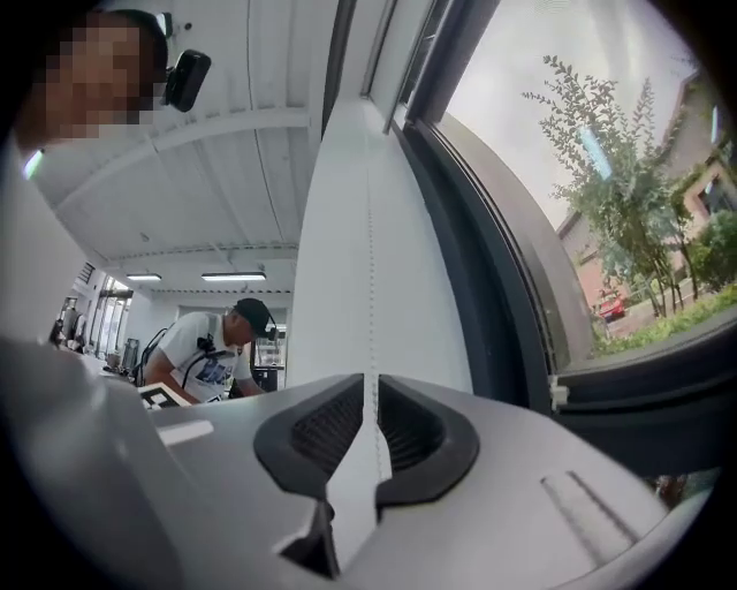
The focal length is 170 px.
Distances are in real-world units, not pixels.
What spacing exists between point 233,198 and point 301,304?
8.202ft

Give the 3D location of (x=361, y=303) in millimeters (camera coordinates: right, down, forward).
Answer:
(-12, 15, 217)

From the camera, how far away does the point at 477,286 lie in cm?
22.9

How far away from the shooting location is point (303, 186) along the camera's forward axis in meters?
1.730

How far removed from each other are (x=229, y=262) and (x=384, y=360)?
353.1 cm

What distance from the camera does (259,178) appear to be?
152.3 cm

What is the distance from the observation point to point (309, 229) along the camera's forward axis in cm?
24.4

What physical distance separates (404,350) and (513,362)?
0.152 meters

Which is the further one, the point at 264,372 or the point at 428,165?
the point at 264,372

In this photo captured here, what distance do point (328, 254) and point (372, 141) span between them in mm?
459

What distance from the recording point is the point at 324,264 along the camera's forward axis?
0.744 ft

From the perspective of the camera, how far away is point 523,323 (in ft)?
0.565

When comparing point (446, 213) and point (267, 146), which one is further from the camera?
point (267, 146)

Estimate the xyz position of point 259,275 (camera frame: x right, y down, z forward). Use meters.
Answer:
(-2.021, -0.288, 2.851)

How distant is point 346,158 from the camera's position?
35.5 centimetres

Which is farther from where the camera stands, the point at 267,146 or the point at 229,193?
the point at 229,193

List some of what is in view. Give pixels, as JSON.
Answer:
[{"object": "bead chain", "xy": [371, 266]}]

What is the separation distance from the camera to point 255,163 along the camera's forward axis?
1356 mm
